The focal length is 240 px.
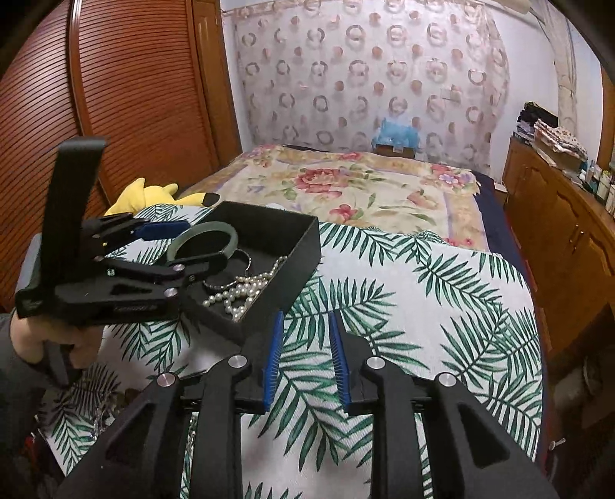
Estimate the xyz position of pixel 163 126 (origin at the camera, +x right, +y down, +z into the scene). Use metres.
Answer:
(-0.698, -0.647, 0.867)

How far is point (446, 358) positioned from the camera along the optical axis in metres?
0.162

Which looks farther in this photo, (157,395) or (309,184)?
(309,184)

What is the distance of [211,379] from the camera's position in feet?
0.219

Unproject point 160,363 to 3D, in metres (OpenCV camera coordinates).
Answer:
(-0.142, 0.102, 0.183)

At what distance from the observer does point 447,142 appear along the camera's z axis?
4.840ft

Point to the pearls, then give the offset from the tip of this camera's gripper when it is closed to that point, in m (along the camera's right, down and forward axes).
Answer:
(238,292), offset (-0.069, -0.003, 0.101)

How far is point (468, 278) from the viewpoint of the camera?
219 mm

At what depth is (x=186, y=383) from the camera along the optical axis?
2.71 inches

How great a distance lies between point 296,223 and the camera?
23.8 centimetres

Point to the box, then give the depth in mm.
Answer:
(296,250), 198 mm

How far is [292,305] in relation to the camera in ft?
0.735

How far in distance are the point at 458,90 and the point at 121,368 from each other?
2.169 meters

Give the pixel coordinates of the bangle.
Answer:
[227,234]

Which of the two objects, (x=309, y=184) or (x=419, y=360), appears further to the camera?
(x=309, y=184)

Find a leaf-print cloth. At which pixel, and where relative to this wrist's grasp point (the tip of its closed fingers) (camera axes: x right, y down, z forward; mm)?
[442, 307], offset (131, 11, 70)

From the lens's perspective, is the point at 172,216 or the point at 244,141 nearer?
the point at 172,216

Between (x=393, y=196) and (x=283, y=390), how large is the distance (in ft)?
2.983

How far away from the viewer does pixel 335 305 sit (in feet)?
0.715

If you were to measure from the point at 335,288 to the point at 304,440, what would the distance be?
0.479ft

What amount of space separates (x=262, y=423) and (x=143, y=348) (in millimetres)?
152
